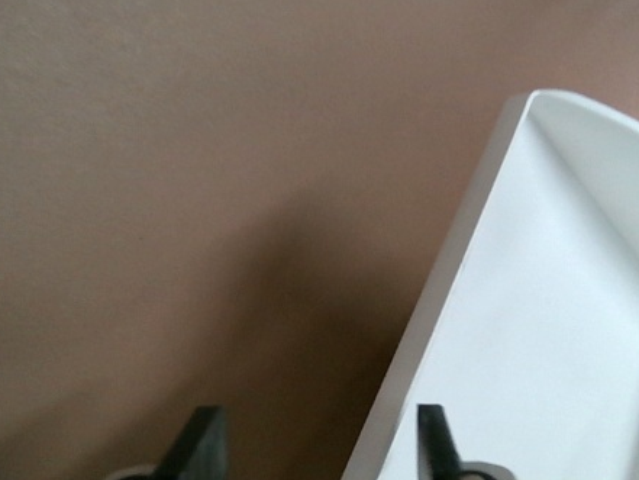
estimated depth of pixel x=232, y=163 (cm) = 30
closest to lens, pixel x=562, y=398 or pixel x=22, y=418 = pixel x=562, y=398
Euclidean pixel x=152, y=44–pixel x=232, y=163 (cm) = 7
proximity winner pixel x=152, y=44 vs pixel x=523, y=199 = pixel x=523, y=199
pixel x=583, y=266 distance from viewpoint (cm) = 22
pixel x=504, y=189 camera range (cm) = 19
